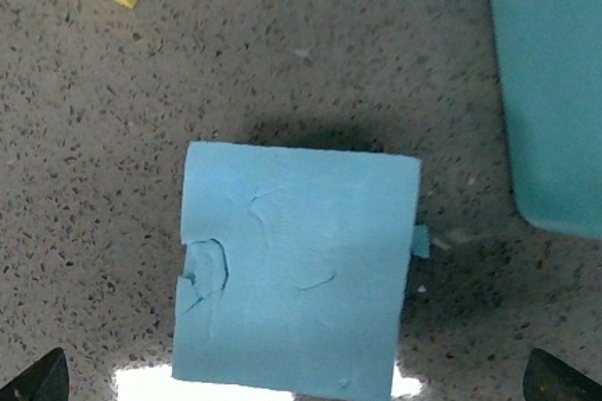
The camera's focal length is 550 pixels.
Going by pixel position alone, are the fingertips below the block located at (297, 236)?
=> Yes.
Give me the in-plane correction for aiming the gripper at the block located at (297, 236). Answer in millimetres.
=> Shift it 6 mm to the right and 4 mm up.
